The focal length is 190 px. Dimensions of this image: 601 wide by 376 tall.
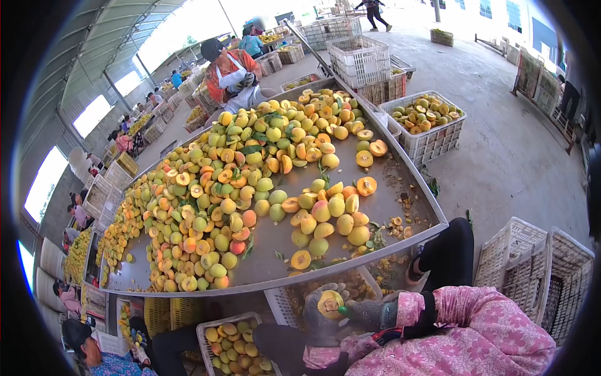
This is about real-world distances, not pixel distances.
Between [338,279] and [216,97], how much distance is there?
4.688 feet

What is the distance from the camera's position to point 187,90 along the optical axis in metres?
2.769

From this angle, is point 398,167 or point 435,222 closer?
point 435,222

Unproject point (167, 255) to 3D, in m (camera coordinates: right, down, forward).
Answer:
(-0.601, 0.260, 0.624)

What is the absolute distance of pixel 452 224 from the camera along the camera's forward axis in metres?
0.454

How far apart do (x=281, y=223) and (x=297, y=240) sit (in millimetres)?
111

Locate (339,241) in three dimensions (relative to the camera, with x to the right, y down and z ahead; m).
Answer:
(0.089, 0.142, 0.560)

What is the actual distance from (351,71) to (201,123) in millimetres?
1716

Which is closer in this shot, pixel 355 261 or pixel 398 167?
pixel 355 261

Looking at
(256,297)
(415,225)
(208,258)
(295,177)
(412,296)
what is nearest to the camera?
(412,296)

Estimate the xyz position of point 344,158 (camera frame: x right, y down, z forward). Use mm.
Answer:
(135, -139, 734)

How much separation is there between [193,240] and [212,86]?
1.145 metres

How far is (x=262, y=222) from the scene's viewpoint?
0.671 meters

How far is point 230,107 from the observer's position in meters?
1.334

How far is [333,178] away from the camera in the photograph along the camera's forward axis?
0.690 metres

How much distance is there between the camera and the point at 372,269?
0.833 meters

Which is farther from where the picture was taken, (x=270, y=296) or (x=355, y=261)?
(x=270, y=296)

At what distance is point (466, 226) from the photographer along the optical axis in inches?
15.71

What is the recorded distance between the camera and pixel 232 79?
3.918 ft

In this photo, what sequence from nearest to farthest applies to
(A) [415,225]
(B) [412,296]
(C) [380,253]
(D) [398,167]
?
(B) [412,296]
(C) [380,253]
(A) [415,225]
(D) [398,167]

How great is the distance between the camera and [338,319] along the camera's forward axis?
0.353m

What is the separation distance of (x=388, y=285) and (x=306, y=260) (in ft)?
1.653

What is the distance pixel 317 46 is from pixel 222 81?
3.114 feet
